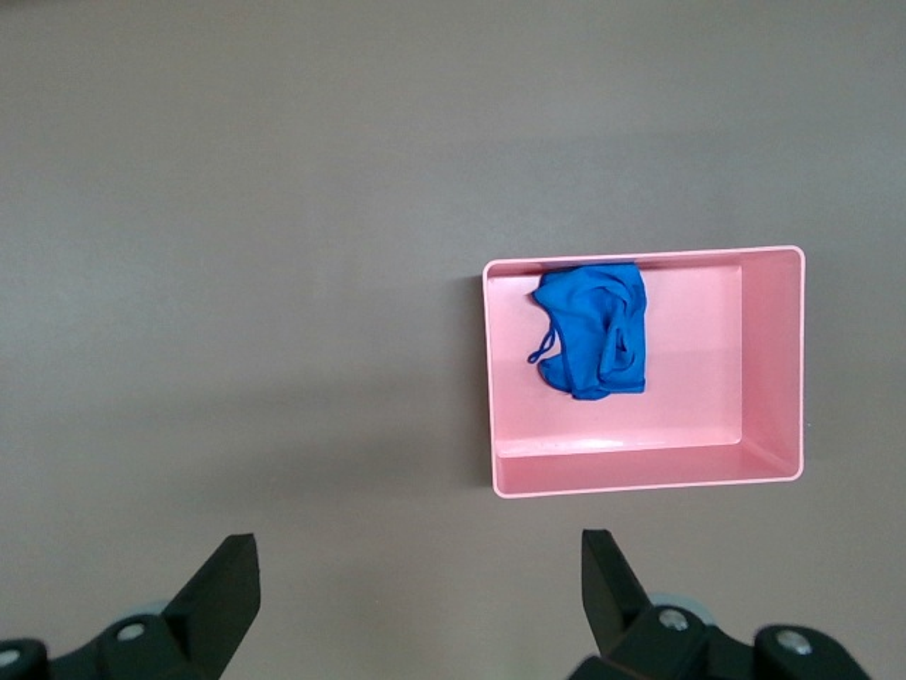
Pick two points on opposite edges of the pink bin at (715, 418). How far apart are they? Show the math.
True span: about 33.4 cm
Opposite edges: (489, 379), (802, 364)
Span in the image = sqrt((802 - 489)^2 + (379 - 364)^2) = 313 px
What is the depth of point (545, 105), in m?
0.624
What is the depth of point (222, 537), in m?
0.672
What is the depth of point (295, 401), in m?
0.656
